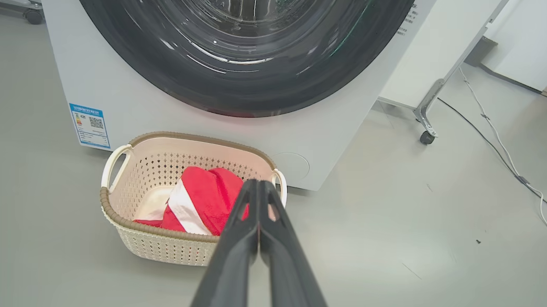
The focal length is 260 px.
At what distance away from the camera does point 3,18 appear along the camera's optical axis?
33.91 inches

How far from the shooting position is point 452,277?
0.61m

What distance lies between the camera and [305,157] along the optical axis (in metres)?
0.56

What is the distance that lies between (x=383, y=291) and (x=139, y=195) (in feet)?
1.68

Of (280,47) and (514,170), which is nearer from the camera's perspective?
(280,47)

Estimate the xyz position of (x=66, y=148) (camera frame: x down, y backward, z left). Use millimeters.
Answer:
(-11, -558, 466)

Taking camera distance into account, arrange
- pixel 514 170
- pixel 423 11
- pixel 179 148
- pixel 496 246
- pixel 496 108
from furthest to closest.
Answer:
pixel 496 108, pixel 514 170, pixel 496 246, pixel 179 148, pixel 423 11

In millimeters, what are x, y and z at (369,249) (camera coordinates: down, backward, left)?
(214, -593, -214)

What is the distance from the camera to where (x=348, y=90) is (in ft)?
1.48

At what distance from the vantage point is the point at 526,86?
253.2cm

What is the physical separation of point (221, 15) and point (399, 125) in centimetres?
95.7

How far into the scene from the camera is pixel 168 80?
15.80 inches

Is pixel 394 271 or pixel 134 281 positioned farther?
pixel 394 271

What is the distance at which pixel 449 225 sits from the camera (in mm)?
740

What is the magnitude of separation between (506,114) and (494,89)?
63.4 centimetres

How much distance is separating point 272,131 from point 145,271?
0.33m

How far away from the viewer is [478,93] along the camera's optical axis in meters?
1.94

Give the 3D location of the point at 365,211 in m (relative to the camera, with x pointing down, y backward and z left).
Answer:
(0.149, -0.677, -0.234)

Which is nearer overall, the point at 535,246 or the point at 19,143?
the point at 19,143

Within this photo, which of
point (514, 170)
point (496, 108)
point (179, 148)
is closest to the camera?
point (179, 148)

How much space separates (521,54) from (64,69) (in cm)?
330.4

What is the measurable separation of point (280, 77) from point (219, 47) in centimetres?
11.6

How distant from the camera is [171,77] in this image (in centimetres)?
39.9
